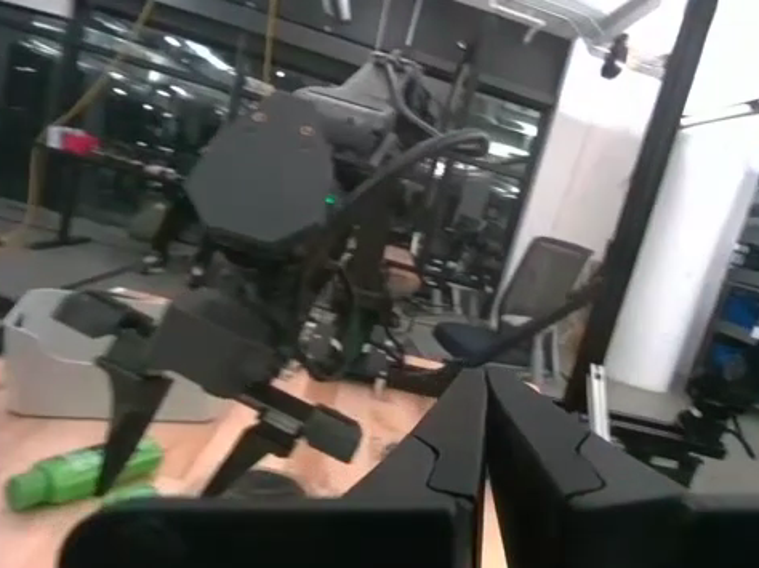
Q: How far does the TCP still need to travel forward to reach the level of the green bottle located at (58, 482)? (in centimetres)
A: 19.4
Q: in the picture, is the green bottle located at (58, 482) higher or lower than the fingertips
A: lower
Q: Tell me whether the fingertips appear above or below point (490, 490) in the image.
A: above
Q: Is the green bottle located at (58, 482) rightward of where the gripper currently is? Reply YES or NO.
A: NO
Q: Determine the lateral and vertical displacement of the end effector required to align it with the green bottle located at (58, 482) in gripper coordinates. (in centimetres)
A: left 27.7, then down 19.1
